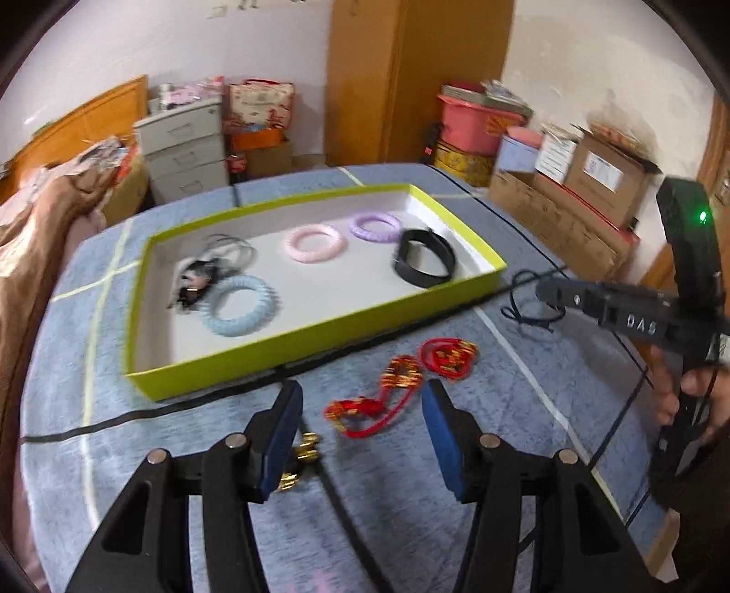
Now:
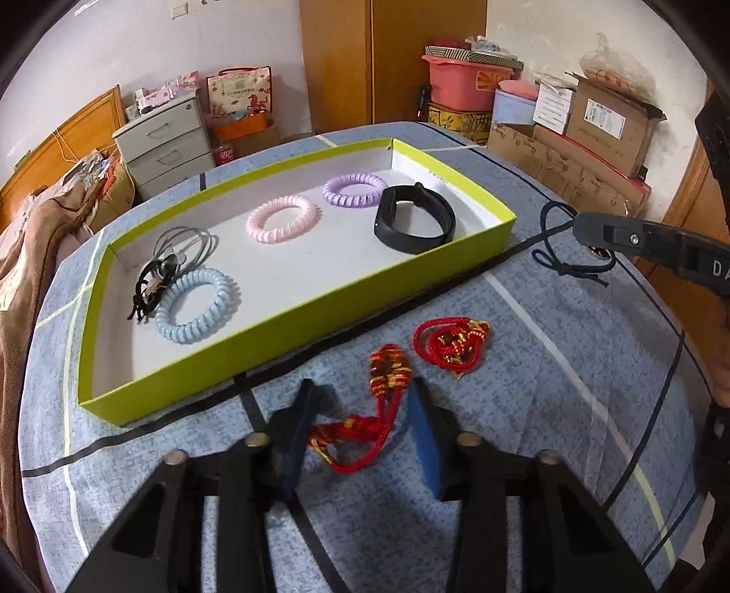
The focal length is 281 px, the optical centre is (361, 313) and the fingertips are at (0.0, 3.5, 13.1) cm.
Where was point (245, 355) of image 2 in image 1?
[285, 351]
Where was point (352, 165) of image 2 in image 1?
[374, 204]
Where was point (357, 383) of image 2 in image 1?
[375, 380]
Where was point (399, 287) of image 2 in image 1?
[410, 312]
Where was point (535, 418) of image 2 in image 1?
[508, 419]
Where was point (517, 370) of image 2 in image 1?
[495, 382]
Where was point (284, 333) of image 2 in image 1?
[320, 337]
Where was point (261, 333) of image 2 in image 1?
[301, 336]
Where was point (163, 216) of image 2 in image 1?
[205, 222]
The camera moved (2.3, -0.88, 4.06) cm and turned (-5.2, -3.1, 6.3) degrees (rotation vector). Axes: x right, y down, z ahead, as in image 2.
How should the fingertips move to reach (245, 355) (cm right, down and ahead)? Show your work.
Match in image 1: (285, 351)
Lens distortion: too large to triangulate
Depth by eye ≈ 11.7 cm
Right of the camera ≈ -5.1 cm
Down from the camera ≈ 1.8 cm
Offset = (right, down, depth) − fingertips = (-5.1, 1.8, 11.7) − (0.0, 3.5, 13.1) = (-5.1, -1.7, -1.4) cm
Between the fingers? no
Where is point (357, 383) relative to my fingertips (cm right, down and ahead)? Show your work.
Match in image 1: (375, 380)
Lens distortion: small
With the camera's turn undone = (375, 380) rotated by (5.2, 3.1, -6.3) degrees = (396, 351)
Parallax in x = 396 − 357 = 39 px
Pixels from centre = 396 − 361 = 35 px
Depth = (focal length × move right − pixels from centre × move ahead) / parallax = (281 × 2.3 − 35 × 4.06) / 39 = (646.3 − 142.1) / 39 = 504.2 / 39 = 12.9 cm
Right of the camera = (x − centre x) × depth / focal length = (357 − 361) × 12.9 / 281 = -0.2 cm
Down from the camera = (y − centre y) × depth / focal length = (383 − 313) × 12.9 / 281 = 3.2 cm
Offset = (right, down, depth) − fingertips = (-0.2, 3.2, 12.9) − (0.0, 3.5, 13.1) = (-0.2, -0.3, -0.2) cm
Between the fingers? yes
